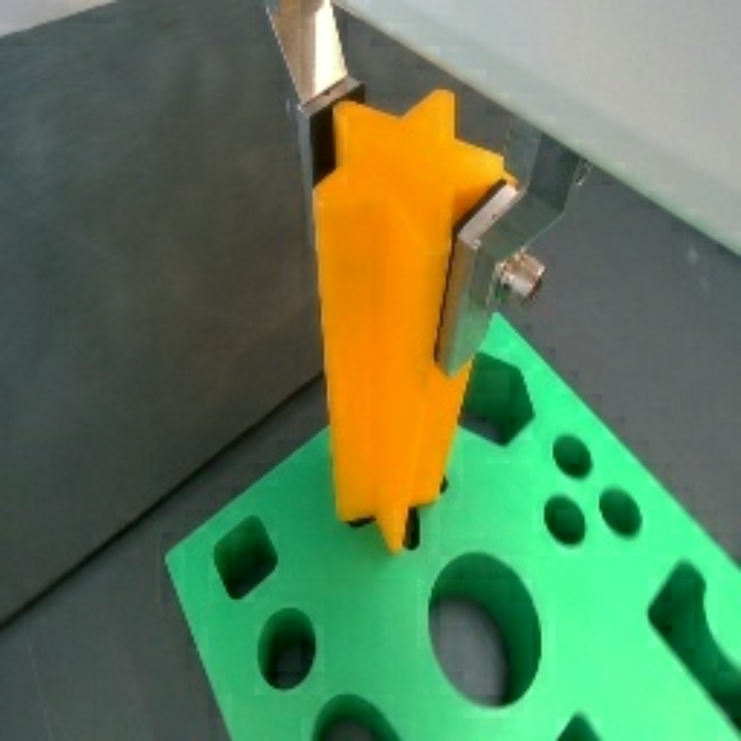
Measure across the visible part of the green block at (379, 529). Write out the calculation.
Physical size ≈ 25.0 cm
Endpoints: (201, 529), (699, 529)
Size in pixels = 699 − 201 = 498 px
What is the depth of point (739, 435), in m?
0.317
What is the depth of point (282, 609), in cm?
20.6
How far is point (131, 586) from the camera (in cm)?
25.5
